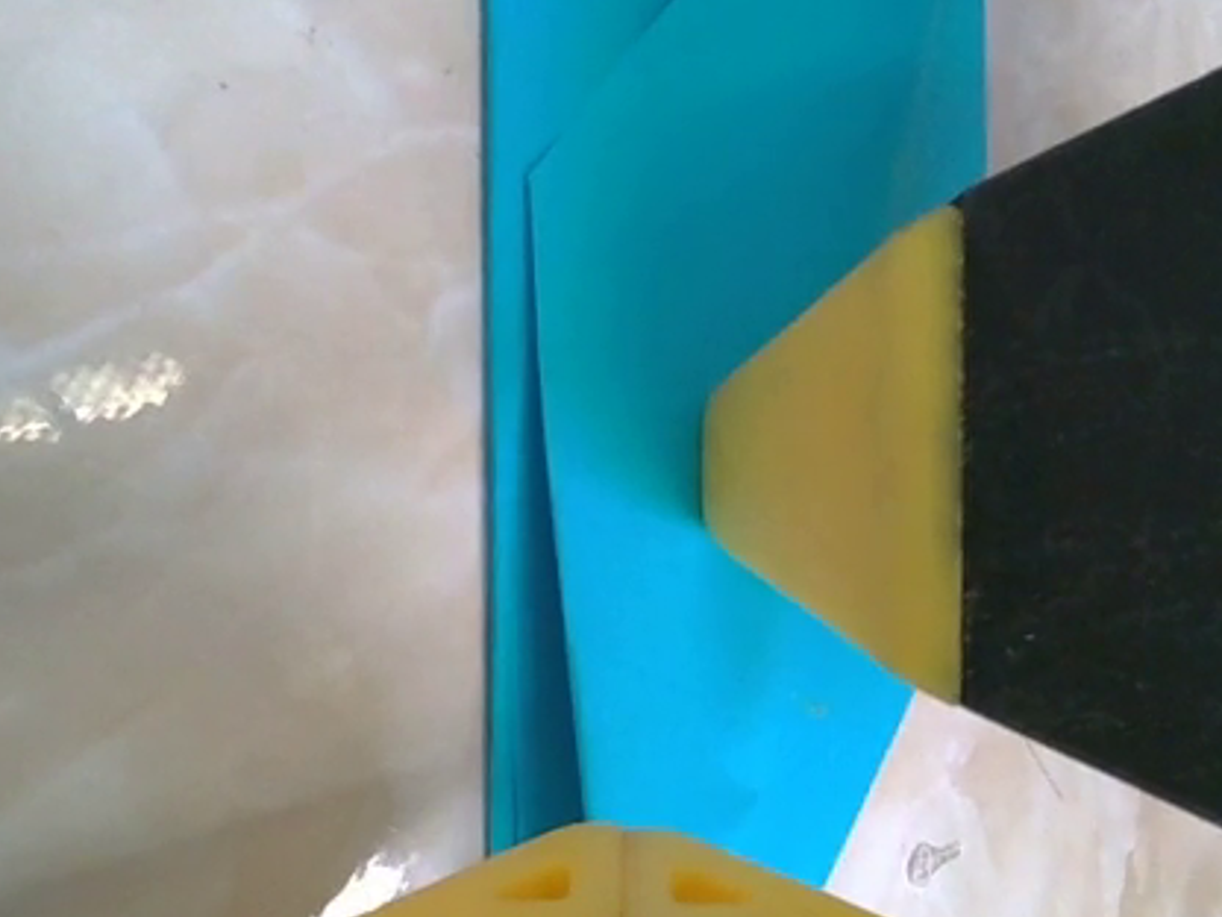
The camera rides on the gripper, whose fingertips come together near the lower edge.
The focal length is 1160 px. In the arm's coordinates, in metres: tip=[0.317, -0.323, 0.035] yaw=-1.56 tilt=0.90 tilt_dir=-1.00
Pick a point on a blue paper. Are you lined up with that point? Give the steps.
Blue paper: at (794, 110)
Where the gripper would land if lowered straight down: (470, 830)
Gap right in the picture ≈ 0.047 m
Gap up in the picture ≈ 0.075 m
Picture right, in the arm's axes = (cos(yaw), sin(yaw)) = (cos(-1.56), sin(-1.56)) = (0.011, -1.000)
Picture up, in the arm's axes = (-sin(yaw), cos(yaw)) = (1.000, 0.011)
Move = gap right · picture right + gap up · picture up = 0.047 · (0.011, -1.000) + 0.075 · (1.000, 0.011) = (0.076, -0.046) m
Target = tip + move = (0.317, -0.323) + (0.076, -0.046) = (0.393, -0.369) m
Distance to move = √(0.076² + (-0.046)²) = 0.089 m
Lined up (within 0.02 m)? 0.089 ≥ 0.02, so no
